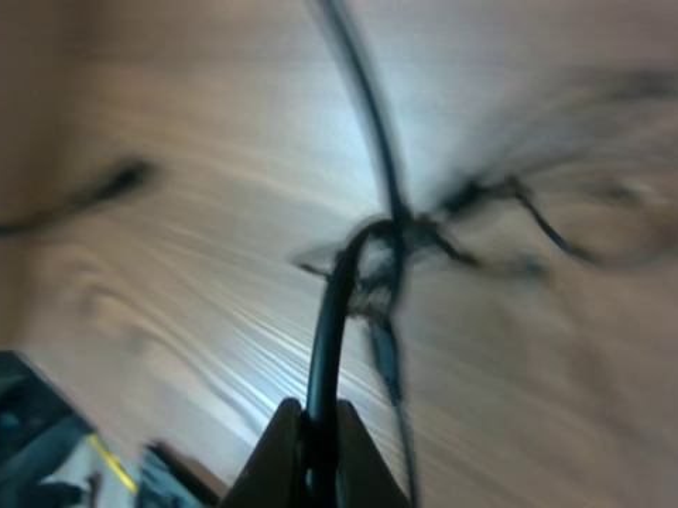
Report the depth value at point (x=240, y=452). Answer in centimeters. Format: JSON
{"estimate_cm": 50.1}
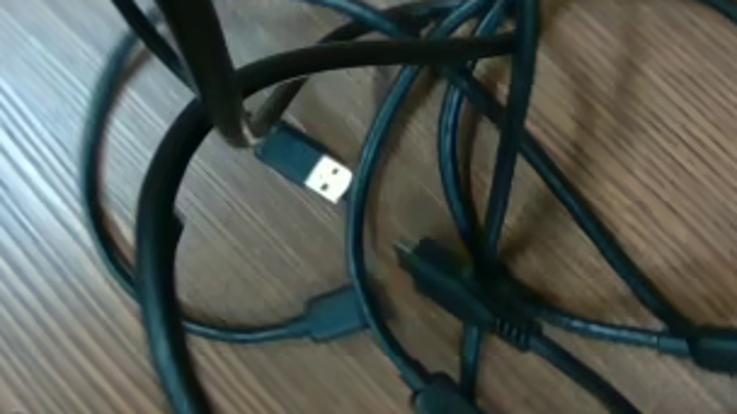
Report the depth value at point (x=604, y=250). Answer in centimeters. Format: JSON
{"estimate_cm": 23.5}
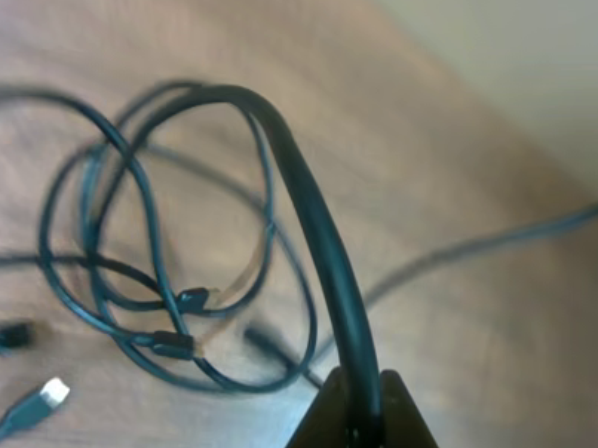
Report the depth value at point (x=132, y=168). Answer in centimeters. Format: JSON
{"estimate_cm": 33.6}
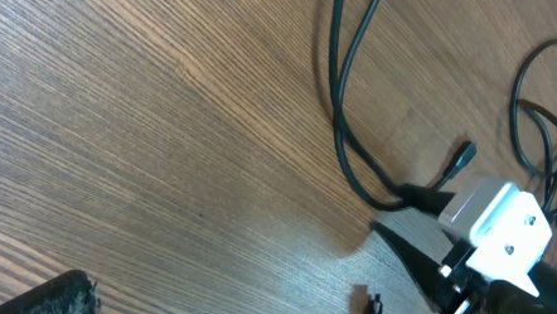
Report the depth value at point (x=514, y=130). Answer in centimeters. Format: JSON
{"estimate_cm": 39.6}
